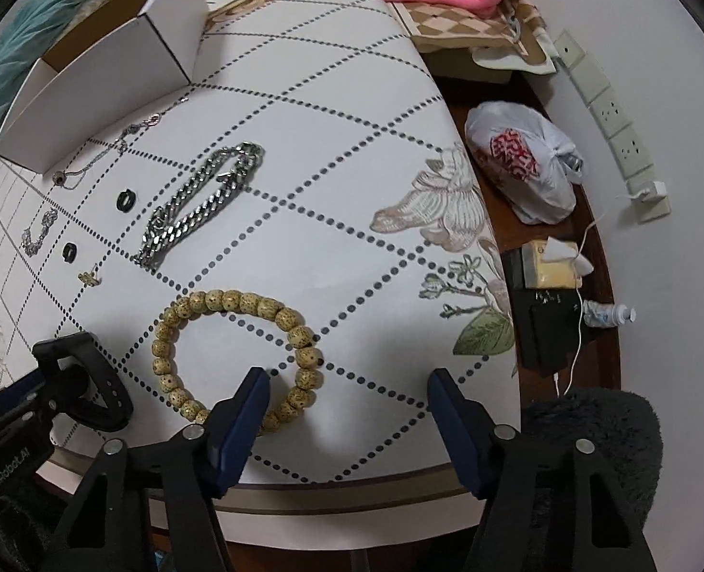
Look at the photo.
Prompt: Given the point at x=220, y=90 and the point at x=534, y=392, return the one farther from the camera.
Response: the point at x=534, y=392

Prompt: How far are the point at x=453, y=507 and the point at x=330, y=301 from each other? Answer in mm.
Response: approx. 122mm

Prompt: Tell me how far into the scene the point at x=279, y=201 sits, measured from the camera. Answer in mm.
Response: approx. 129mm

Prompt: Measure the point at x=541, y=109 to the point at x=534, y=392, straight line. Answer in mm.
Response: approx. 684mm

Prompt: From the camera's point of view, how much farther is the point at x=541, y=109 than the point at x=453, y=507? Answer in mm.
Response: approx. 425mm

